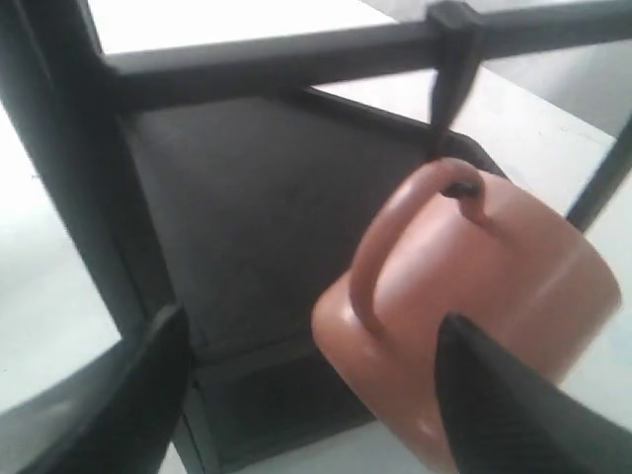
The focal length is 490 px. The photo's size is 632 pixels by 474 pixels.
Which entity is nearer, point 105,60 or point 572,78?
point 105,60

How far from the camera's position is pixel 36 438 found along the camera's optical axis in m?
0.060

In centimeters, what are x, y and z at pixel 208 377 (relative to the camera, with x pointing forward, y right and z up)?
(22.3, -4.8, -7.3)

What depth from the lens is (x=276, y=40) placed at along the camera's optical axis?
0.393 ft

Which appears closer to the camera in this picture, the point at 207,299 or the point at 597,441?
the point at 597,441

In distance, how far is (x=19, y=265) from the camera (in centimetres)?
46.7

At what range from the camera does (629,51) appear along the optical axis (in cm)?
66.7

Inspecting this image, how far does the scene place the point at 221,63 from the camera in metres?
0.113

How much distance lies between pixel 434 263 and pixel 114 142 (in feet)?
0.355

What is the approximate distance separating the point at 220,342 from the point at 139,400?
5.91 inches

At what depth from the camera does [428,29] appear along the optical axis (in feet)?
0.441

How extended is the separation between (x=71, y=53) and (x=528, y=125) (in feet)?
2.152

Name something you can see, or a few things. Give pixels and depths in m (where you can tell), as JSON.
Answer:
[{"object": "hook", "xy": [461, 189]}, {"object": "mug", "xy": [494, 268], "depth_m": 0.166}]

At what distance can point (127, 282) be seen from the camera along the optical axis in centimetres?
15.2

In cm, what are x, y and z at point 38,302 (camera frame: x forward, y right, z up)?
(44.2, -24.9, -7.6)

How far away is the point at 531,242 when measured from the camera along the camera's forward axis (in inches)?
6.68

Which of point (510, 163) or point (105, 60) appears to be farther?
point (510, 163)

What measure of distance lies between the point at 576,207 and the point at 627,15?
0.129m
